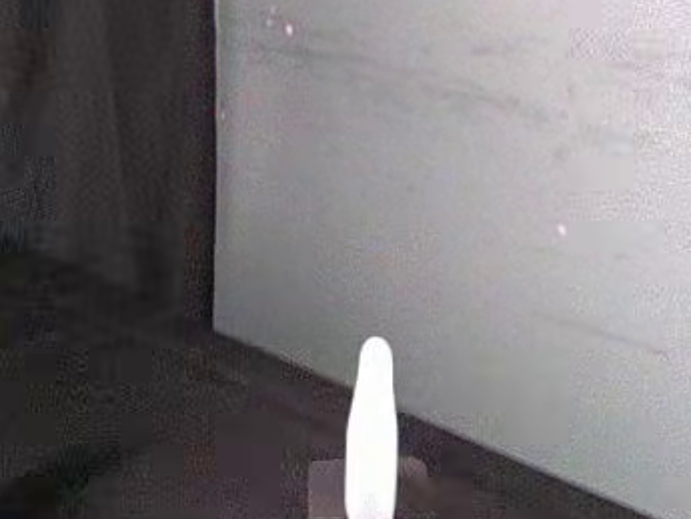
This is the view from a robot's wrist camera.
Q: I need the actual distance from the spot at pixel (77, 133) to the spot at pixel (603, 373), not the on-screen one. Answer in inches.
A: 23.9 in
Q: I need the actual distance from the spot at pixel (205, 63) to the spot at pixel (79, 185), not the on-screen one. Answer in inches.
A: 8.0 in
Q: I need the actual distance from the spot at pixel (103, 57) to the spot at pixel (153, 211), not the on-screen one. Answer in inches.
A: 7.4 in
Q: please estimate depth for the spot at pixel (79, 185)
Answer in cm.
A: 88.7 cm
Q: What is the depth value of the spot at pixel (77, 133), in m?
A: 0.859 m
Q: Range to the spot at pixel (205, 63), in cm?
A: 85.8 cm
